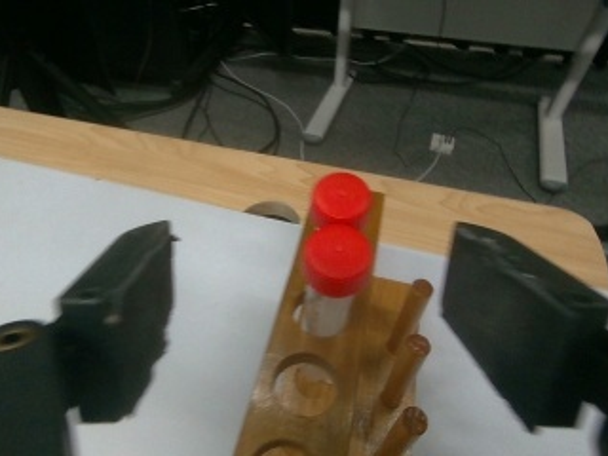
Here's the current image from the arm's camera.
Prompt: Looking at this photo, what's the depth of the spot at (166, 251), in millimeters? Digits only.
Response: 84

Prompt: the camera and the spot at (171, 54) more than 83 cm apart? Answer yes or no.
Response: Yes.

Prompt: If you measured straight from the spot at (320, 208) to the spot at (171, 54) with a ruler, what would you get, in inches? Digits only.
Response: 59.8

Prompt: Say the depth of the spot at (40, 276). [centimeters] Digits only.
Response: 27.1

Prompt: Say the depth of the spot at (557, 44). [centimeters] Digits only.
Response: 137.7

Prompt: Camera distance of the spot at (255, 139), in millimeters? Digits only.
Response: 1465

